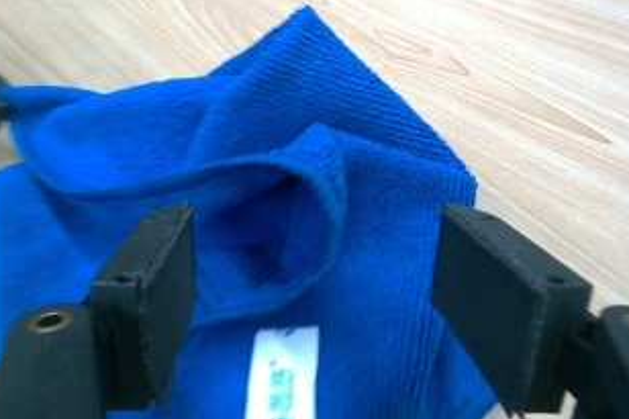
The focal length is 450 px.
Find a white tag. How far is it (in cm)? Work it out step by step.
Location: (282, 381)
Edges: (247, 388), (312, 390)
Span in the image = sqrt((312 - 247)**2 + (390 - 388)**2) = 65 px
True span ~ 2.0 cm
Distance = focal length * true span / span in the image = 450 * 2.0 / 65 = 13.8 cm
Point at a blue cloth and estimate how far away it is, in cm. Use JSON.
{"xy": [282, 140], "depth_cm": 15.3}
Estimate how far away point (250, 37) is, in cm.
25.7
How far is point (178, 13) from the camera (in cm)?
27.4
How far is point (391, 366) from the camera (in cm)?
11.7
